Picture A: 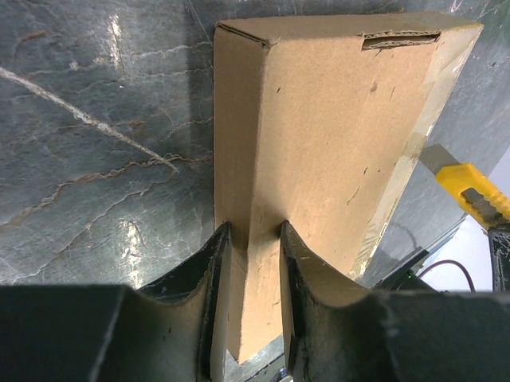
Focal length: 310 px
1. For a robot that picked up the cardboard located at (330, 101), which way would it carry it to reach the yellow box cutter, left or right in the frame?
Right
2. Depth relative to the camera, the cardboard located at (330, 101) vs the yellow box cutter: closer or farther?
Closer
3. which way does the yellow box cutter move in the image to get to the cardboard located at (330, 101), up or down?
Up
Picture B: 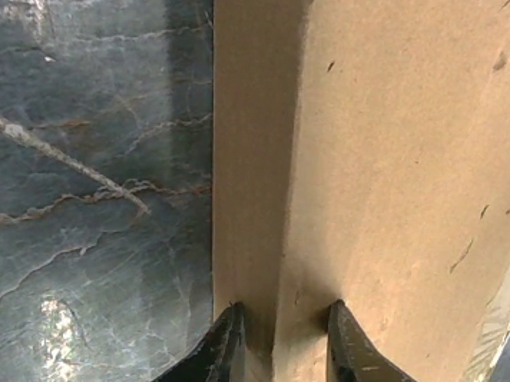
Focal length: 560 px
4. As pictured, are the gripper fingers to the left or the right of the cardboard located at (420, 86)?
Left
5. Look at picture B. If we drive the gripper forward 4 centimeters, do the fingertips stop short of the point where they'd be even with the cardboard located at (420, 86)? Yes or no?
No
